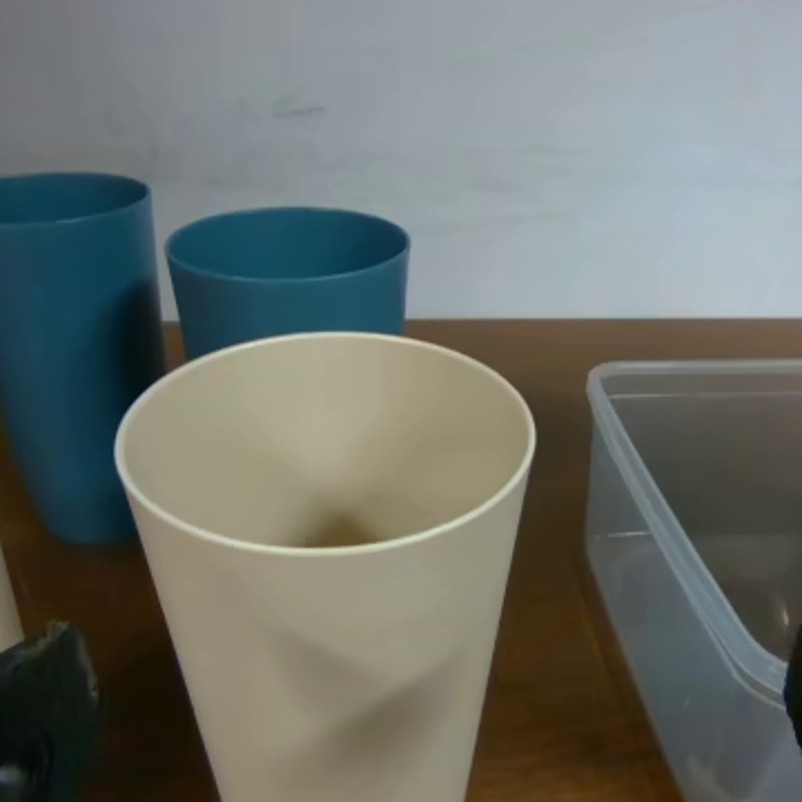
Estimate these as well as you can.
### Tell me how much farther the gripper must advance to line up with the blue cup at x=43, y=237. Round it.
21 centimeters

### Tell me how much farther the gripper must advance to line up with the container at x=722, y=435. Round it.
25 centimeters

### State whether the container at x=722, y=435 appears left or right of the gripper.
Right

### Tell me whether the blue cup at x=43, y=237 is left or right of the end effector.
Left

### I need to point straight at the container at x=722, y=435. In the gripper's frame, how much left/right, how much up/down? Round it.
14 centimeters right and 10 centimeters down

